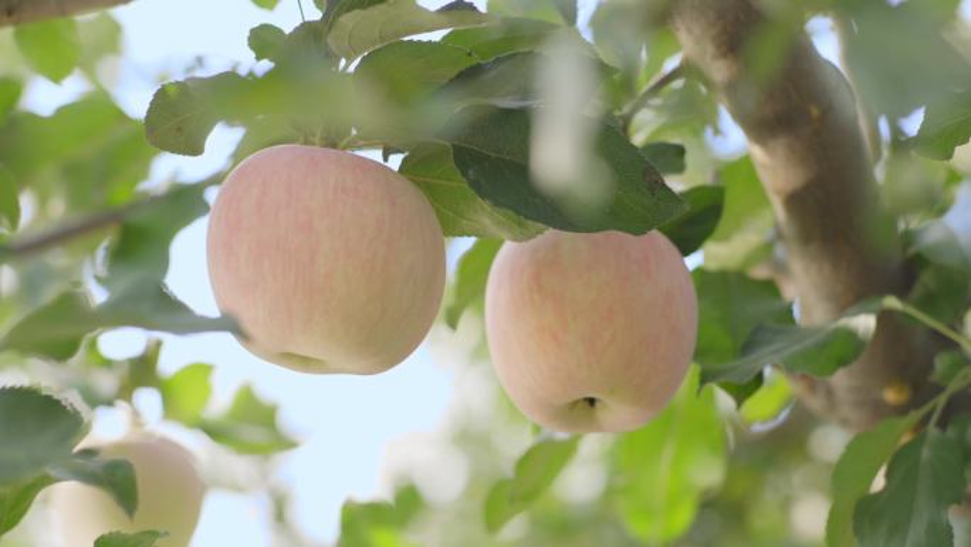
Any idea how wide the apple on branch at (327, 259) is? Approximately 3 inches.
How far back from the lens is the green leaf at (517, 192)? Approximately 27 inches.
Please tell me how long the green leaf at (517, 192) is. Approximately 3 inches.
